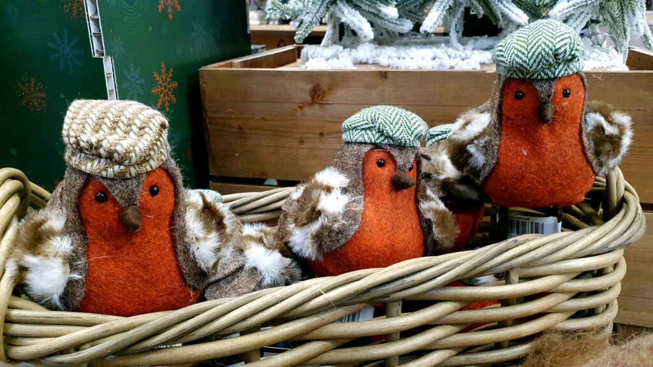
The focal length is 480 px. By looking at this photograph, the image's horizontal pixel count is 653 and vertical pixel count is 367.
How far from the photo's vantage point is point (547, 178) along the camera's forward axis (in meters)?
0.54

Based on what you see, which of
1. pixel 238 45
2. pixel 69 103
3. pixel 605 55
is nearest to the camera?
pixel 69 103

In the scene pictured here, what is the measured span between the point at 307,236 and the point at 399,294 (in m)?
0.11

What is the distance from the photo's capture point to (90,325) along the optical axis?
1.36 ft

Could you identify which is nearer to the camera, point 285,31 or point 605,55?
point 605,55

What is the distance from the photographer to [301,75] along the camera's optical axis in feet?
2.81

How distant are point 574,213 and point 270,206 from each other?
1.42ft

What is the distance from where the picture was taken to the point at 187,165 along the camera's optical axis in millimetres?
932

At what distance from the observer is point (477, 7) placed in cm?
98

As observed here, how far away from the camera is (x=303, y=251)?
510mm

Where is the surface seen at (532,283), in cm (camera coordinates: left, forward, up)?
(-21, 48, -10)

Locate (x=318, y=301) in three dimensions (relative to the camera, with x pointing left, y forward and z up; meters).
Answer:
(0.01, 0.42, -0.10)

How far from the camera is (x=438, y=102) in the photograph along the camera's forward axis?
831 millimetres

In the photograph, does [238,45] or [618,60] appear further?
[238,45]

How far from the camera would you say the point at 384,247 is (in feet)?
1.60

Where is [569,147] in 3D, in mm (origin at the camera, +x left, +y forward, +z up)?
(-270, 534, 40)

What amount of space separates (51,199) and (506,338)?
49 centimetres

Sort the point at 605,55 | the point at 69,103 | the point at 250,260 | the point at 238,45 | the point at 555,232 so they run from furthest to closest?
the point at 238,45 → the point at 605,55 → the point at 69,103 → the point at 555,232 → the point at 250,260

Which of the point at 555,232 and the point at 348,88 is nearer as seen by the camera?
the point at 555,232

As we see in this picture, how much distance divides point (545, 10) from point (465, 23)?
33 cm

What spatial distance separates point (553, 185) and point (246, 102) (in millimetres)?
560

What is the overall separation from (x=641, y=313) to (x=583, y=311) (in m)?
0.48

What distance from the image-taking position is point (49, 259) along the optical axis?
43 cm
